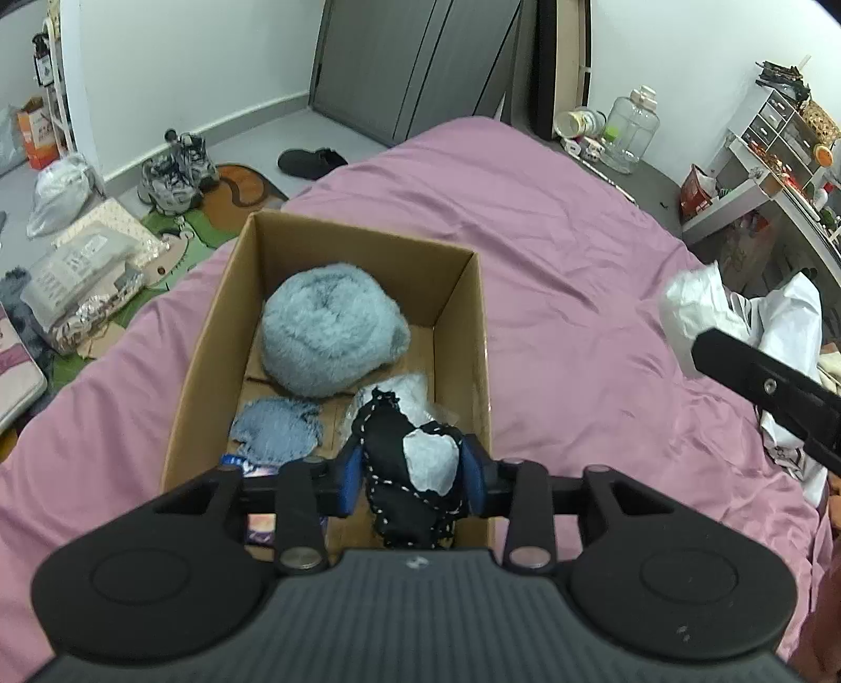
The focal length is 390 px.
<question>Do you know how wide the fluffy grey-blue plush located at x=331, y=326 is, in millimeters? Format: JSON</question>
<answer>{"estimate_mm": 91}</answer>
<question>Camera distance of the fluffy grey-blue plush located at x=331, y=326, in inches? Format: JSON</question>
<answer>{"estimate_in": 8.8}</answer>
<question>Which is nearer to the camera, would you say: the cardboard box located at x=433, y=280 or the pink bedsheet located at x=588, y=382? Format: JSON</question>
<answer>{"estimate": "cardboard box"}</answer>
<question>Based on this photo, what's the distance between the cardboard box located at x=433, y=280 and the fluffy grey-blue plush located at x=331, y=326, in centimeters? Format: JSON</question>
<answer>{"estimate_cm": 8.7}</answer>
